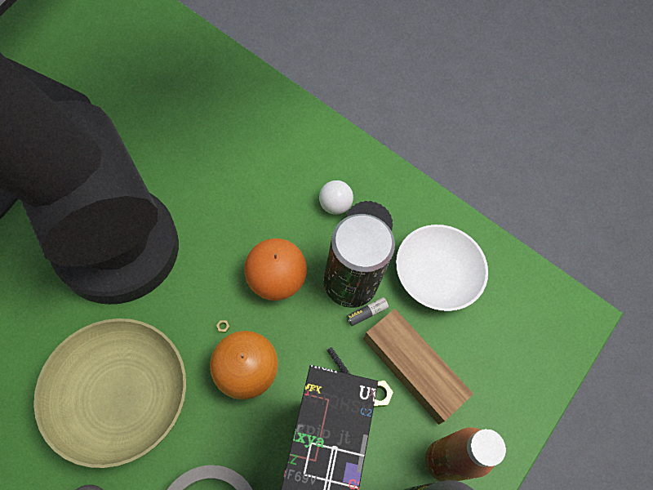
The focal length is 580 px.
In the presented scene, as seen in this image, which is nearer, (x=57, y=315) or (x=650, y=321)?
(x=57, y=315)

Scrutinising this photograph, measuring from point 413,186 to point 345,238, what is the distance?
21.2cm

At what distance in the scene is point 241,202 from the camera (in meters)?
0.740

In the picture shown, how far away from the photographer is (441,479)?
604mm

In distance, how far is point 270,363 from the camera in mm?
603

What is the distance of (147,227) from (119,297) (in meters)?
0.121

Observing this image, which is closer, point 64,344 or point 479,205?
point 64,344

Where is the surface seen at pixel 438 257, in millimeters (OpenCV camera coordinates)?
(140, 16, 725)

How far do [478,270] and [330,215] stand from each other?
0.642 ft

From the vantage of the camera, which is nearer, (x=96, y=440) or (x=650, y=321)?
(x=96, y=440)

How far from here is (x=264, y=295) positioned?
2.135ft

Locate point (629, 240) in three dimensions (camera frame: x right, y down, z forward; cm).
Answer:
(91.5, -1.4, 175.0)

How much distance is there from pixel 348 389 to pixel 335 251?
162 mm

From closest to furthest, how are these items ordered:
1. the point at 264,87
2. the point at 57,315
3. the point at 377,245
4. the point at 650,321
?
the point at 377,245
the point at 57,315
the point at 264,87
the point at 650,321

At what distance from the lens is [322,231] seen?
0.732 metres

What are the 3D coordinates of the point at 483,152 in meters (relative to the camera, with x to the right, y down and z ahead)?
(0.500, -0.295, 1.844)

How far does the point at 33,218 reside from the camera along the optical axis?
515mm

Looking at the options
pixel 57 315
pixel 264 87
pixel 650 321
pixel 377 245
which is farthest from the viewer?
pixel 650 321

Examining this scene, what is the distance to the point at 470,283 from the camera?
2.308 feet

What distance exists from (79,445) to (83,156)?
0.298m

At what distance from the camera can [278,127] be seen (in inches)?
31.21

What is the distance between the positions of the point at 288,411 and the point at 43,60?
591mm

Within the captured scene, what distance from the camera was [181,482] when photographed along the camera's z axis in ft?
1.893
